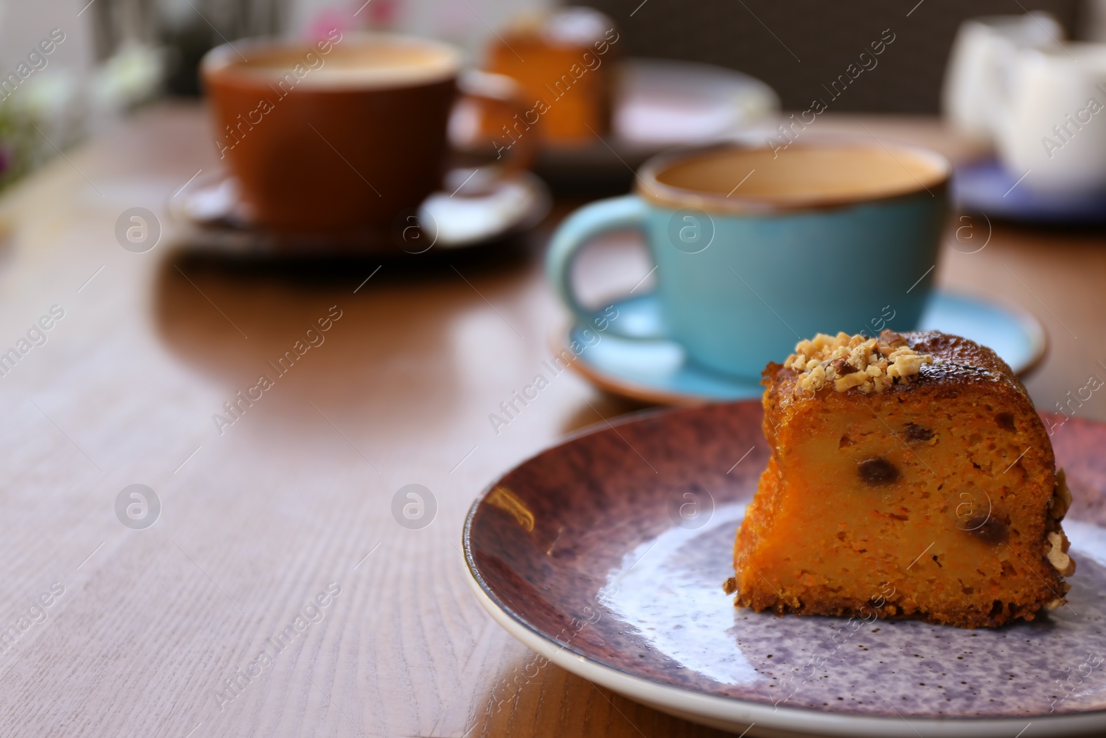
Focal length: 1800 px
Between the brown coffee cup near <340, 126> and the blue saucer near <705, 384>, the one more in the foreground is the blue saucer.
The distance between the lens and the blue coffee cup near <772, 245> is 0.55 m.
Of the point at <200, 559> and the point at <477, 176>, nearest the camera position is the point at <200, 559>.
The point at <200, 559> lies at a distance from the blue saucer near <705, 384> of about 0.17 m.
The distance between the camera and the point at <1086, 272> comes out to 0.68 m.
